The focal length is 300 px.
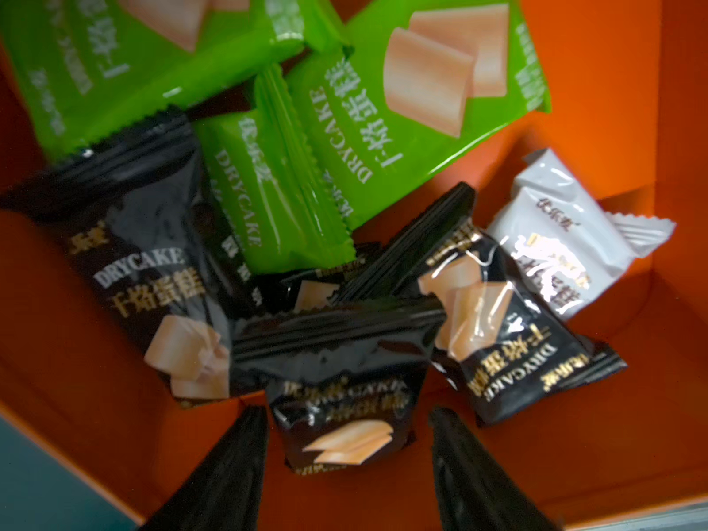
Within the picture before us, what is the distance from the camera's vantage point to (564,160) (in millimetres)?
97

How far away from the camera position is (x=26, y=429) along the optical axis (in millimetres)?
67

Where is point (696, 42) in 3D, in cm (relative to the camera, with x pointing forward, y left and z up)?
(7.4, -8.5, 5.2)

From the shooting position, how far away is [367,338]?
0.258 ft

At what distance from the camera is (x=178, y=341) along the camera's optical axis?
86 mm

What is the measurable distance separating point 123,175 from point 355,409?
3.41 inches

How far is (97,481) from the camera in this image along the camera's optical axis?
7.7cm

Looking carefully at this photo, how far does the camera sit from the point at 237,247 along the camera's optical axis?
0.276ft

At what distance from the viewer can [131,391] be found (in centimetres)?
9.3

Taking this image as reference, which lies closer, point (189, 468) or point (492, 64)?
point (492, 64)

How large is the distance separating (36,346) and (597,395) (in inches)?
6.72

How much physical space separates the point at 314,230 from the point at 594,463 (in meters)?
0.11

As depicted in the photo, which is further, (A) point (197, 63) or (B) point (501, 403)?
(B) point (501, 403)

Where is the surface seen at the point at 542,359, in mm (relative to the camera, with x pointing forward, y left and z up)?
(94, -59, -27)

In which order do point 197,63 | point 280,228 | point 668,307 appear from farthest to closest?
point 668,307
point 280,228
point 197,63

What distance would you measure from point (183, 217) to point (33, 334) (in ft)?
0.15

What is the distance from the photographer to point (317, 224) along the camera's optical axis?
8.5 cm

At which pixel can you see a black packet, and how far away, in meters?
(344, 390), 0.087 meters
